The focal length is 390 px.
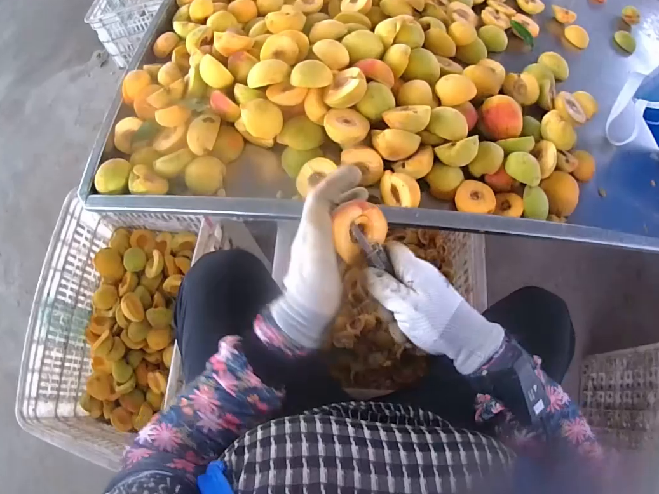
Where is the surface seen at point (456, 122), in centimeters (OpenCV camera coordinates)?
(17.4, -17.0, 49.7)

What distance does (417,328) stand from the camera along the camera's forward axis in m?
0.327

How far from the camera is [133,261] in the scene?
80.0cm

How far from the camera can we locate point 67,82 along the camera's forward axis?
1212 mm

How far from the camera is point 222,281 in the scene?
1.554 feet

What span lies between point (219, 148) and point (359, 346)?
1.240 ft

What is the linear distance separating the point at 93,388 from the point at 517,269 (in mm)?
1051

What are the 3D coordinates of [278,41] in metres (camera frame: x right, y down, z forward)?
(-0.070, -0.300, 0.510)

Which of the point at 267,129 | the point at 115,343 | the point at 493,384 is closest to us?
the point at 493,384

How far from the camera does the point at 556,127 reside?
502 millimetres

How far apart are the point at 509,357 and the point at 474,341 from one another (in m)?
0.044

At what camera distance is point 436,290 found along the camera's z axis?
0.333 m

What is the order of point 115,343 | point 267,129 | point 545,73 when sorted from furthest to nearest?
point 115,343
point 545,73
point 267,129

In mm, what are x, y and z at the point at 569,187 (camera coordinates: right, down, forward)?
(368, -93, 514)

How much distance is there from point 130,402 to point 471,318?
2.615 ft

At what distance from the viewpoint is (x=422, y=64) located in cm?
54.3

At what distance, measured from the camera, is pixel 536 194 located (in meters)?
0.492

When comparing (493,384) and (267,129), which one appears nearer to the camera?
(493,384)

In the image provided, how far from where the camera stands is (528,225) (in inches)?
18.32

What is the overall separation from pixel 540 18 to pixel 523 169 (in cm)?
54.0

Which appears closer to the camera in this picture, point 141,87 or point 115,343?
point 141,87

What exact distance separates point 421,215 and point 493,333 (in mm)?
191
